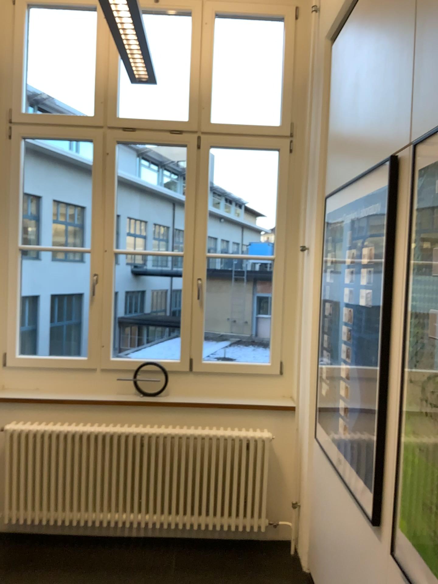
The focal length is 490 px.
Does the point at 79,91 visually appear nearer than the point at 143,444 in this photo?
No

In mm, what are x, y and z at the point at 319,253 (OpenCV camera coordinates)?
(538, -172, 2604)

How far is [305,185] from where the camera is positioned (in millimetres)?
3029

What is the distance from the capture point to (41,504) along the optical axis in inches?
117

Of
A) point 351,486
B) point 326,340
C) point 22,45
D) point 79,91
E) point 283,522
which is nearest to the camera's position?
point 351,486

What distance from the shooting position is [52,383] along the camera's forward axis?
3232 millimetres

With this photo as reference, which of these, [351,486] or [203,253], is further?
[203,253]

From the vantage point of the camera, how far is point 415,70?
5.01 ft

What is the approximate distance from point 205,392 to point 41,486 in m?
1.14

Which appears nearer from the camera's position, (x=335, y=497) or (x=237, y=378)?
(x=335, y=497)

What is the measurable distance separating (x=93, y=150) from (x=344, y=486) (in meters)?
2.52

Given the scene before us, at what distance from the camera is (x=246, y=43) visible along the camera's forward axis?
155 inches

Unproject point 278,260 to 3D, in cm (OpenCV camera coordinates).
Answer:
(41, -17, 333)

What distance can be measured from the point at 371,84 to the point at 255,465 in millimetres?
2213

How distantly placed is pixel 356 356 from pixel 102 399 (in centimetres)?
183

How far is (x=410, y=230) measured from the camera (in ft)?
5.19

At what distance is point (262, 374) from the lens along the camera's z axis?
10.9 feet

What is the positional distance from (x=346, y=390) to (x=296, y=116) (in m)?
1.93

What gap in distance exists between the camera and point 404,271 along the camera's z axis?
1583mm

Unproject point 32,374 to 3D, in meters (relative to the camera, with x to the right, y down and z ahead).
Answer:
(-1.23, 0.59, 3.25)

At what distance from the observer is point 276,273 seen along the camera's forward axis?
334 centimetres

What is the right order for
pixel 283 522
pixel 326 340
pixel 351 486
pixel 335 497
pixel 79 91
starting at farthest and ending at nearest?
1. pixel 79 91
2. pixel 283 522
3. pixel 326 340
4. pixel 335 497
5. pixel 351 486

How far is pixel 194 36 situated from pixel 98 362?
224 cm
